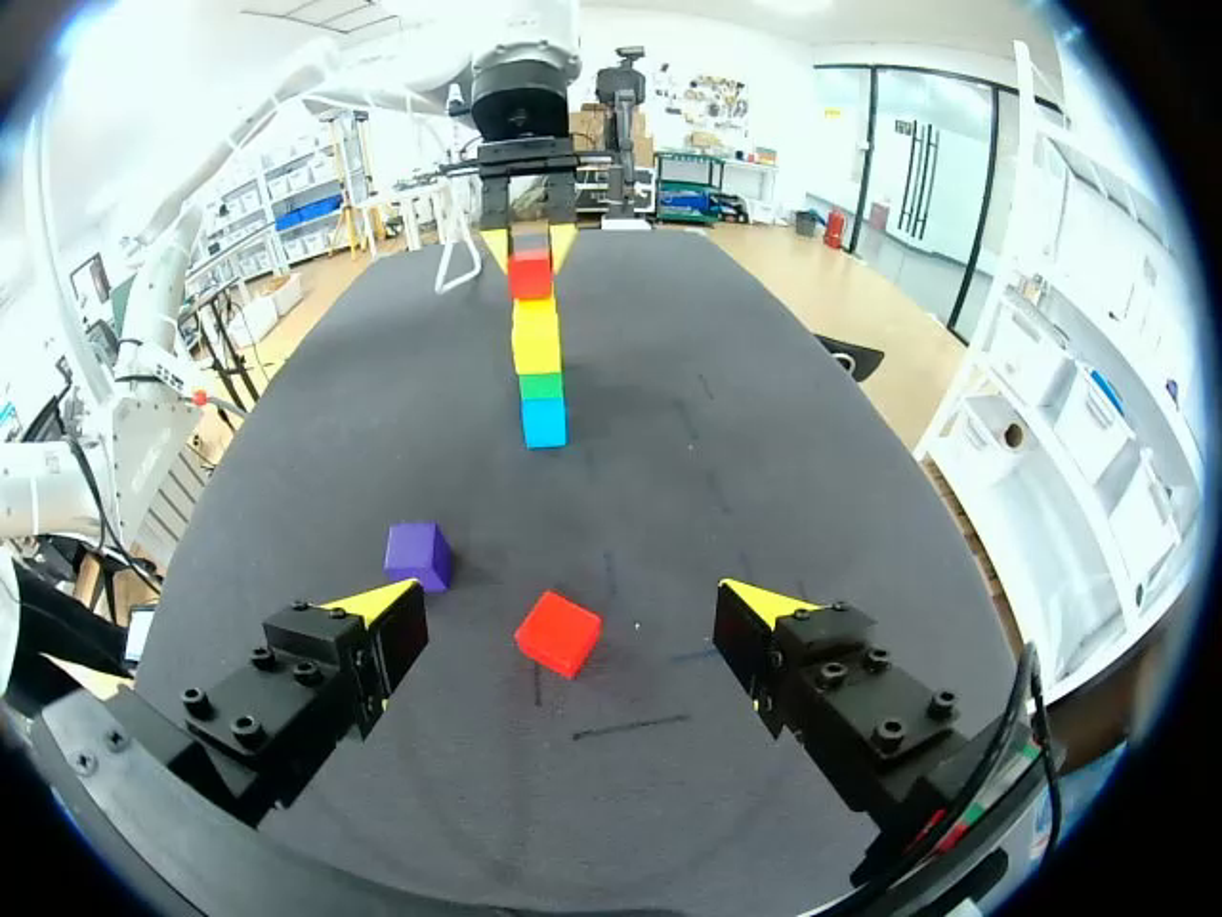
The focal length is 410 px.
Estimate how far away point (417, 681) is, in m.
0.177
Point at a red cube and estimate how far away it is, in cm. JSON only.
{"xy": [558, 635], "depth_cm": 17.2}
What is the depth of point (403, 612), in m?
0.092
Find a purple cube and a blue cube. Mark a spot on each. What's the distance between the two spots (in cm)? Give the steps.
Purple cube: pixel (417, 553), depth ≈ 20.2 cm
Blue cube: pixel (545, 430), depth ≈ 29.2 cm
Offset across the image ≈ 9.4 cm
Depth offset = 29.2 - 20.2 = 9.0 cm
Distance = √(offset across the image² + depth offset²) = √(9.4² + 9.0²) = 13.0 cm
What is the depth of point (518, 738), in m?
0.158
